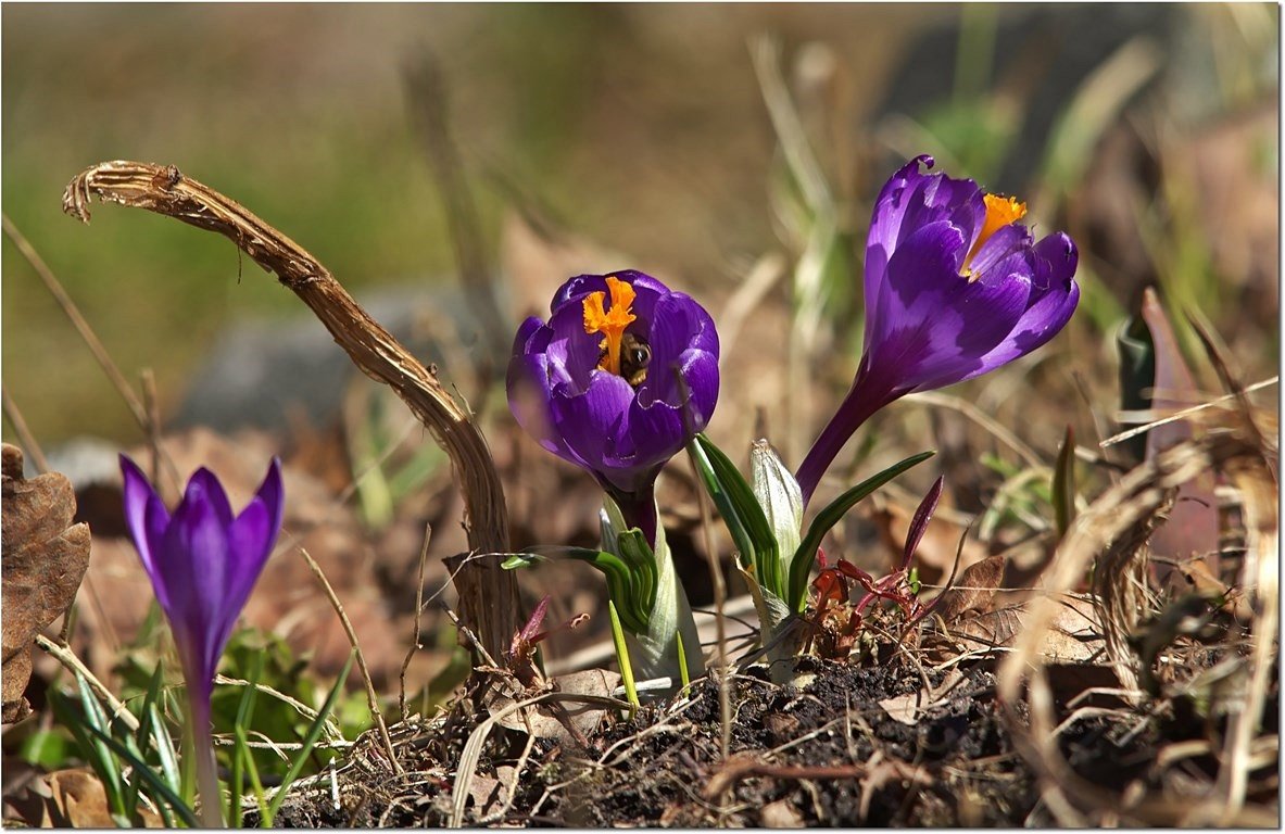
**How much distance lies between the green leaf @ column 310, row 740 and the dried curved stick @ column 360, row 345, point to point? Reply in plain English.**
The real-world distance between the green leaf @ column 310, row 740 and the dried curved stick @ column 360, row 345 is approximately 2.9 inches.

**Does the camera see the spot at pixel column 659, row 649 at a greater distance than the purple crocus flower @ column 203, row 579? Write 1 for yes and 0 for no.**
1

**Is the reddish plant sprout @ column 884, row 589 more distant from the camera than 9 inches? Write 1 for yes and 0 for no.**
1

**Please report the distance between the lens and the spot at pixel column 627, row 424. Reply in plain English.**
From the viewpoint of this photo, the spot at pixel column 627, row 424 is 13.0 inches away.

**Along the viewing direction, how far away is the dried curved stick? Reply in plain English.**
The camera depth at the dried curved stick is 13.5 inches.

**If you stretched a string from the reddish plant sprout @ column 884, row 589 straight to the purple crocus flower @ column 203, row 579, how long would it be? Reply in plain English.**
The distance of the reddish plant sprout @ column 884, row 589 from the purple crocus flower @ column 203, row 579 is about 5.1 inches.

**What is the direct line distance between the spot at pixel column 627, row 424 and the spot at pixel column 659, row 649? Reply in plain English.**
A straight line from the spot at pixel column 627, row 424 to the spot at pixel column 659, row 649 would be 2.0 inches long.

**Give the depth of the spot at pixel column 646, row 655 relative to the camera. Reply in plain English.**
The range from the camera to the spot at pixel column 646, row 655 is 13.9 inches.

